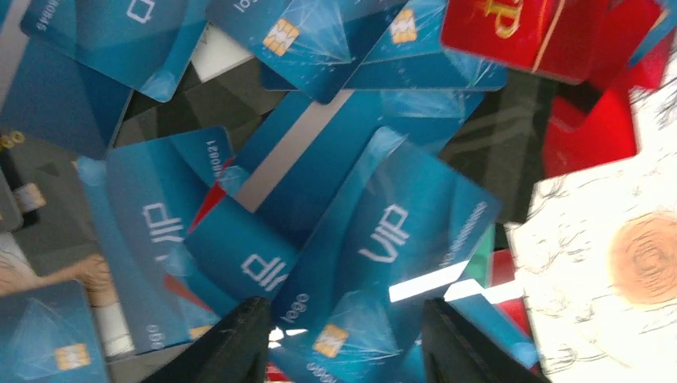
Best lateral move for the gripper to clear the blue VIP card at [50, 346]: right.
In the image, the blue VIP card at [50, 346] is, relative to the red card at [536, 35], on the left.
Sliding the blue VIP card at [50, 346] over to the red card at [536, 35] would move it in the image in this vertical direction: up.
